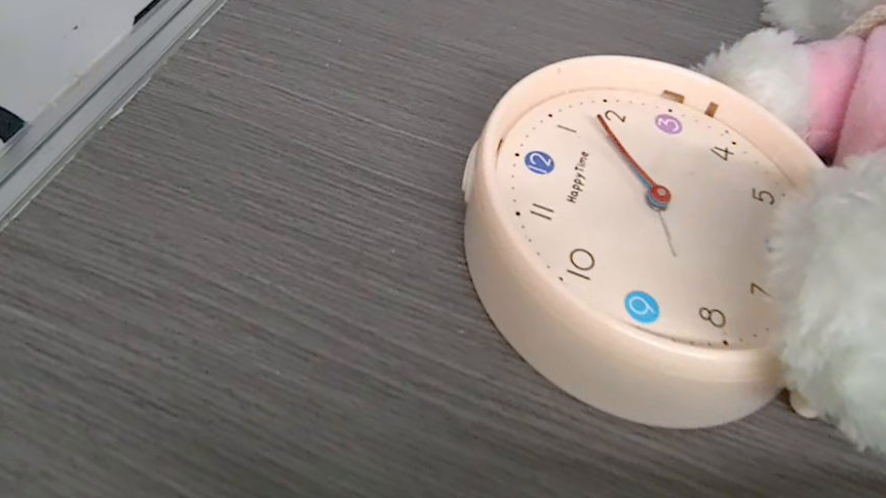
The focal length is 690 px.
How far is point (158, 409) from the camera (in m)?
0.188
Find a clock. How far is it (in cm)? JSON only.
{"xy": [633, 235], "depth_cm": 20.4}
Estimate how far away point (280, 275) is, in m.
0.223
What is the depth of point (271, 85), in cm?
28.7
